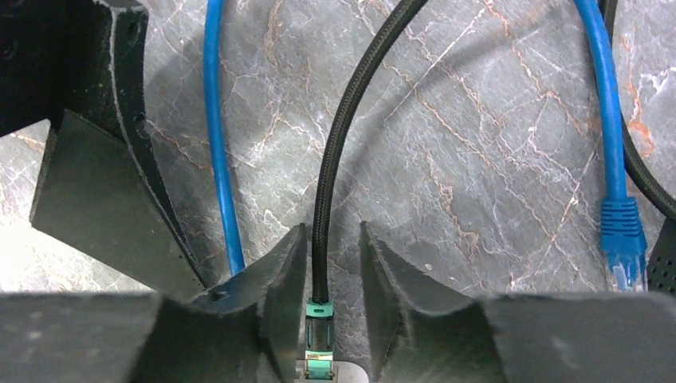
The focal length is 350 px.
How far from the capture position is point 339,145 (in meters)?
0.13

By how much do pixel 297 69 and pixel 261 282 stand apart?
0.331 feet

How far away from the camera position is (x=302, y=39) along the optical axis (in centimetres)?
15.0

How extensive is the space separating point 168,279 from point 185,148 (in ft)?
0.19

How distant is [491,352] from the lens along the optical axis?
0.102 feet

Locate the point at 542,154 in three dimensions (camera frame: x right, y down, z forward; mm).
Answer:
(89, -17, 148)

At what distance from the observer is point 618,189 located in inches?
5.45

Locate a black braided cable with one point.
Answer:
(336,152)

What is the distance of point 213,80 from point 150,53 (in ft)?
0.11

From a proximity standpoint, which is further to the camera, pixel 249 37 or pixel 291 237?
pixel 249 37

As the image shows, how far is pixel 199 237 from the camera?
0.526 feet

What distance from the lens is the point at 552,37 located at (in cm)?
14.3

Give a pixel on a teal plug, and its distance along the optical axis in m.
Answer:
[319, 323], 0.143 m

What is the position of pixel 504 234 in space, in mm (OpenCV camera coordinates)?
(74, 19, 152)

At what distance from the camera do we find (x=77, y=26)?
0.339 feet

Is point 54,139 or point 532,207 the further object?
point 532,207

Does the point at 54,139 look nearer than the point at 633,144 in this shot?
Yes

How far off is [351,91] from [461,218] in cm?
7.4

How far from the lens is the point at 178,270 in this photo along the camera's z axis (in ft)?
0.48
